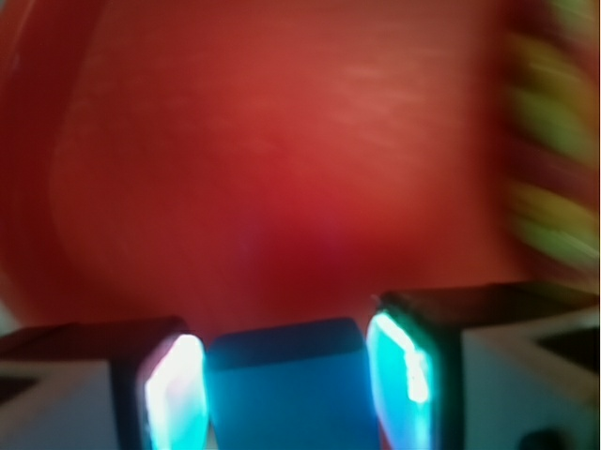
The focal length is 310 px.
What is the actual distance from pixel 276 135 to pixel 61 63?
0.067 metres

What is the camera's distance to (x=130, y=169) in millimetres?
93

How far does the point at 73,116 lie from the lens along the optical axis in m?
0.088

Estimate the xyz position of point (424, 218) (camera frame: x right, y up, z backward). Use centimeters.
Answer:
(4.4, 0.3, -9.6)

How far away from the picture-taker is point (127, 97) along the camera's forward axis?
0.286ft

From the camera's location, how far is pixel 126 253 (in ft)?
0.328

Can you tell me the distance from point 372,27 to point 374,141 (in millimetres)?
31

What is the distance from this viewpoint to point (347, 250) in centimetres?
9.8

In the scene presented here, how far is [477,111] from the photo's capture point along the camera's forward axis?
8.7 centimetres

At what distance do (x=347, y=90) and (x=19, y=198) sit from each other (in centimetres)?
10.9

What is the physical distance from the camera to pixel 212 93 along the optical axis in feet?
0.286

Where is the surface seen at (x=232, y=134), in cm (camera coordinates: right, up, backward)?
(-1.6, 2.8, -9.0)

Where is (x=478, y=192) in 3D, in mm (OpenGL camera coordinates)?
(60, 11, -93)

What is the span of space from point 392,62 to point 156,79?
67 mm

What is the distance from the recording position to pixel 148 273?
101mm

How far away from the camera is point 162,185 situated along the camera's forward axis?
94mm

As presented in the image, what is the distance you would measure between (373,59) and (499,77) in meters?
0.038

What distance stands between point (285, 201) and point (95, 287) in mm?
71
